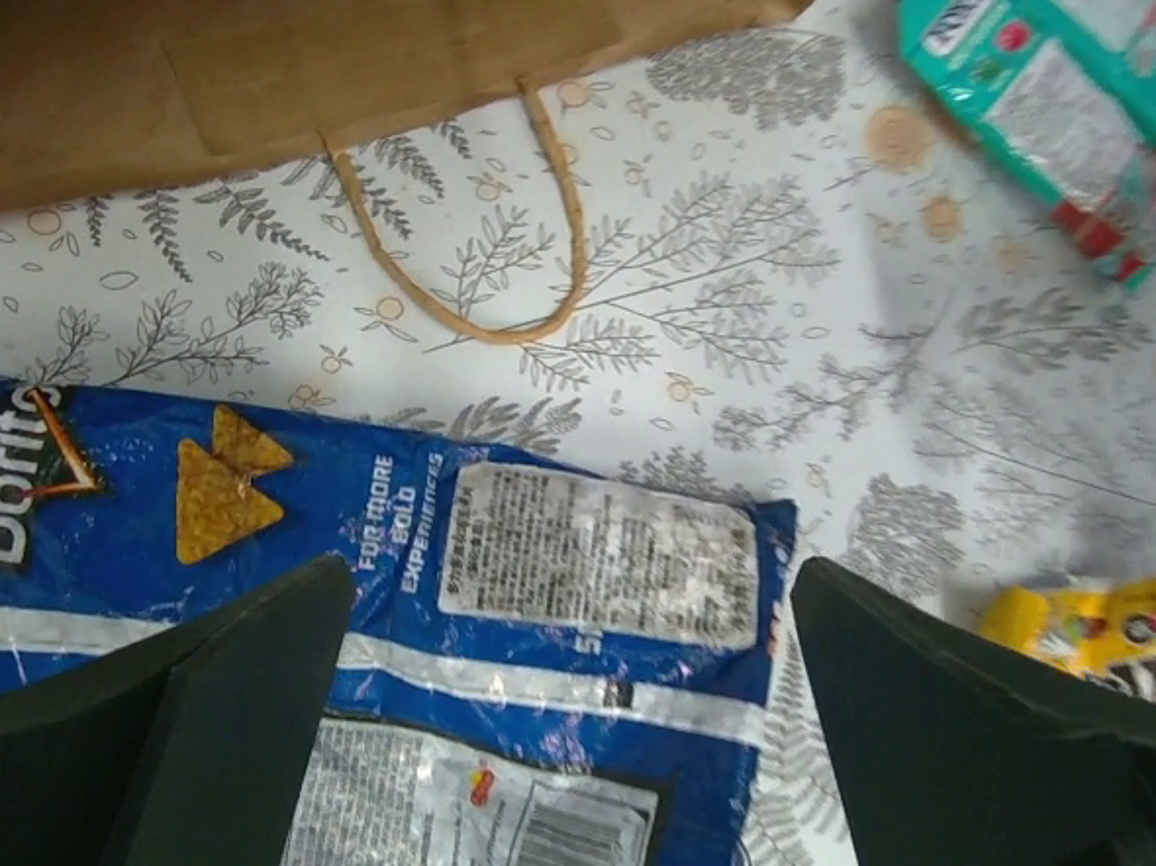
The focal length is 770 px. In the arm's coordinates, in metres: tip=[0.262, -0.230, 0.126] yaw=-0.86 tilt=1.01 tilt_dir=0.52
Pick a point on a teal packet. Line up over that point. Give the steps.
Teal packet: pixel (1086, 93)
Where the gripper would land: (491, 570)
Gap right in the picture ≈ 0.247 m
Gap up in the picture ≈ 0.201 m
Picture right, in the arm's axes = (cos(yaw), sin(yaw)) = (cos(-0.86), sin(-0.86)) = (0.652, -0.758)
Picture up, in the arm's axes = (-sin(yaw), cos(yaw)) = (0.758, 0.652)
Move = gap right × picture right + gap up × picture up = 0.247 × (0.652, -0.758) + 0.201 × (0.758, 0.652) = (0.313, -0.056) m
New position = tip + move = (0.262, -0.230) + (0.313, -0.056) = (0.575, -0.286) m
Length of the move = √(0.313² + (-0.056)²) = 0.318 m
Lined up before the move (within 0.02 m)? 0.318 ≥ 0.02, so no
